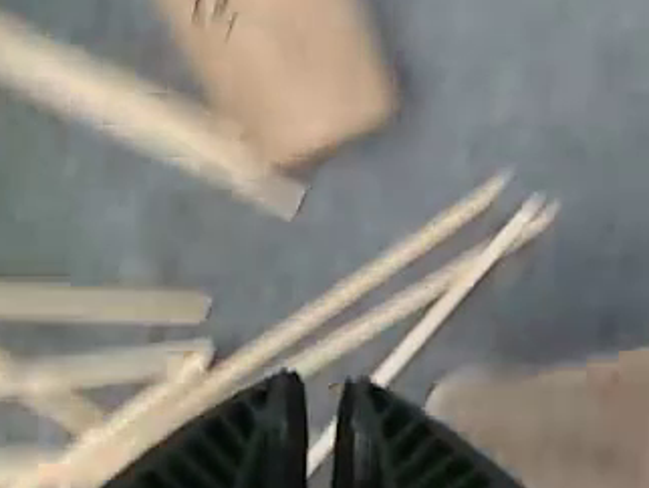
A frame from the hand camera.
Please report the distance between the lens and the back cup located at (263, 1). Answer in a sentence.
The estimated depth of the back cup located at (263, 1) from the camera is 28.9 cm.
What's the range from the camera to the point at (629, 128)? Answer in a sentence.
The point at (629, 128) has a depth from the camera of 36.1 cm.
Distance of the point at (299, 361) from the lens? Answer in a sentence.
The point at (299, 361) lies at roughly 31.5 cm from the camera.
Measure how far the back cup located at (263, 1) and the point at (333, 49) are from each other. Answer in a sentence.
The Euclidean distance from the back cup located at (263, 1) to the point at (333, 49) measures 2.7 cm.
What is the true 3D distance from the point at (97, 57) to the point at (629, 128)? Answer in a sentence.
The 3D distance between the point at (97, 57) and the point at (629, 128) comes to 20.8 cm.
